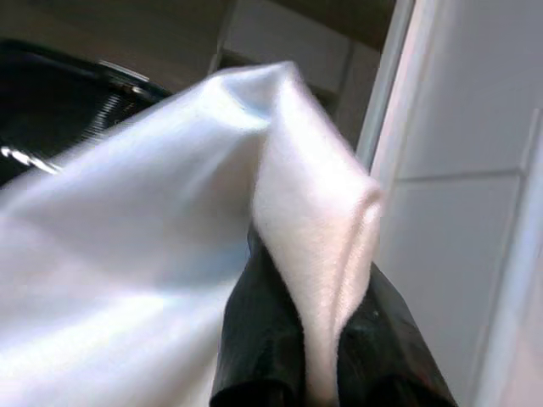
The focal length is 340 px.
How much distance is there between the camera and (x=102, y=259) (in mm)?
95

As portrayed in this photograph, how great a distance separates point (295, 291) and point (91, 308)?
0.07m

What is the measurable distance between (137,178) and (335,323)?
0.198 feet

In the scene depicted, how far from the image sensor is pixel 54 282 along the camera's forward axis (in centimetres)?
9.3

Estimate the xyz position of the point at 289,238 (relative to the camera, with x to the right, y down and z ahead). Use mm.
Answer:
(3, 7, 59)

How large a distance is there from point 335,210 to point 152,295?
0.06 m

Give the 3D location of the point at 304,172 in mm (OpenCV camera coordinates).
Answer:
(5, -5, 59)

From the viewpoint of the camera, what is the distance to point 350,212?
0.183 feet

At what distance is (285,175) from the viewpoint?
6.1cm

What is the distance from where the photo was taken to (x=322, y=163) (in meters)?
0.06

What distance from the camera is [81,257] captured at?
95 mm

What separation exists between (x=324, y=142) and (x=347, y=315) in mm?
29

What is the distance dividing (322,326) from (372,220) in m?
0.02

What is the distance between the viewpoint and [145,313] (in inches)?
3.60

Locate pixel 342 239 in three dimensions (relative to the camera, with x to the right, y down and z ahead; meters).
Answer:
(0.012, 0.007, 0.057)

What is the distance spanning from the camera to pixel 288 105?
0.06 m

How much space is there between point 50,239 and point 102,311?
0.95 inches

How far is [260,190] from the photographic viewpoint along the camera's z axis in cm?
6.5
